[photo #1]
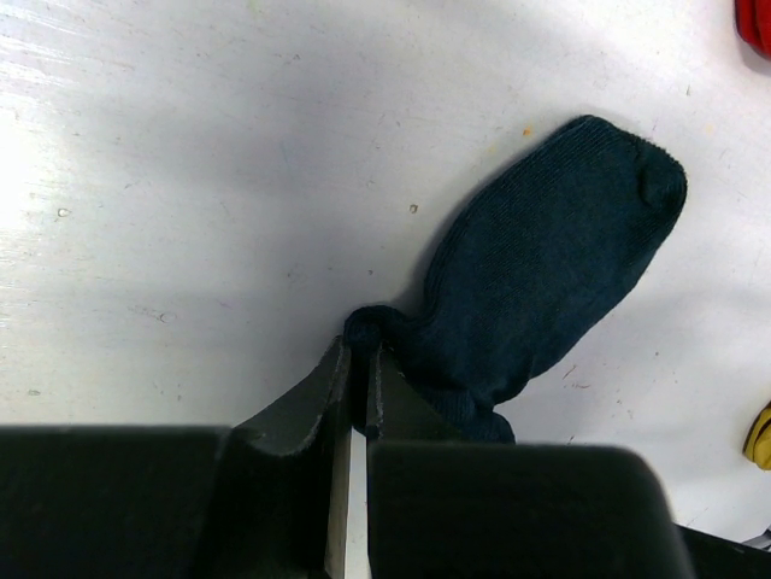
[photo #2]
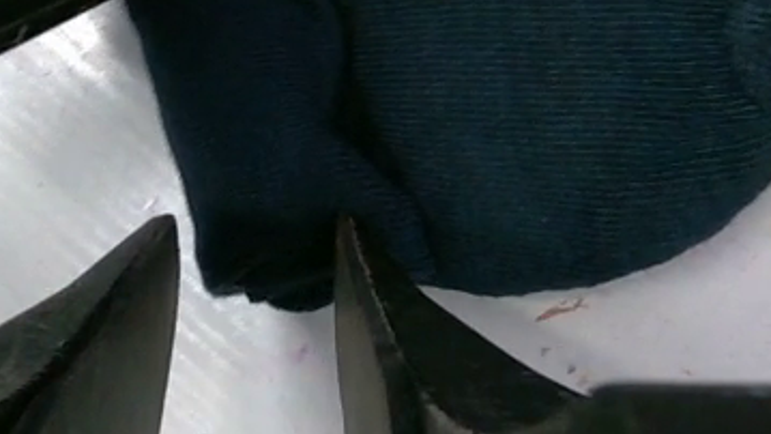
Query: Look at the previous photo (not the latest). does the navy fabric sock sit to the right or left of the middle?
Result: right
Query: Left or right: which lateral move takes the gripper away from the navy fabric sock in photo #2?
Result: left
